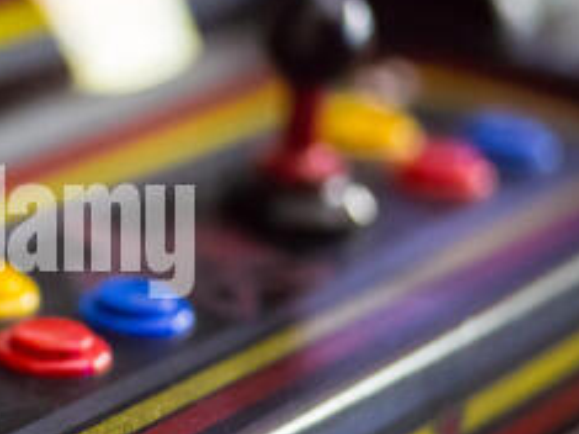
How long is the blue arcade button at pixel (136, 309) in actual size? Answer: 1.3 in
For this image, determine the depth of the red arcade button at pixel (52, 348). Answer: 29.6 in
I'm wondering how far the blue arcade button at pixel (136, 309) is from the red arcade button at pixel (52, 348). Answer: 1.5 in
